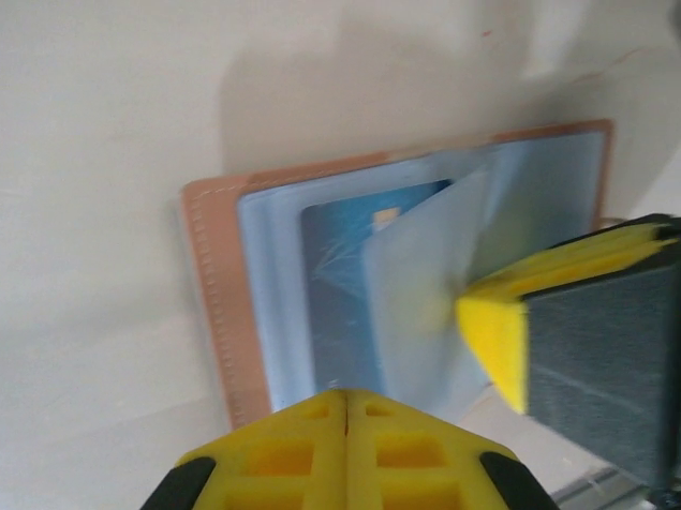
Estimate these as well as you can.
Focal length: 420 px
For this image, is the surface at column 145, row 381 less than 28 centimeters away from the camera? yes
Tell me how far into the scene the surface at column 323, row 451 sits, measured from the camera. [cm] That's 6.6 centimeters.
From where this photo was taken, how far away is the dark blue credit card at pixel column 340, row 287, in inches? I'd estimate 5.0 inches.
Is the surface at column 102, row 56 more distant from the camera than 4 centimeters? yes
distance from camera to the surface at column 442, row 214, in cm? Roughly 13.4 centimeters.
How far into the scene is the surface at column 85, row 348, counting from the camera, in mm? About 110 millimeters from the camera.
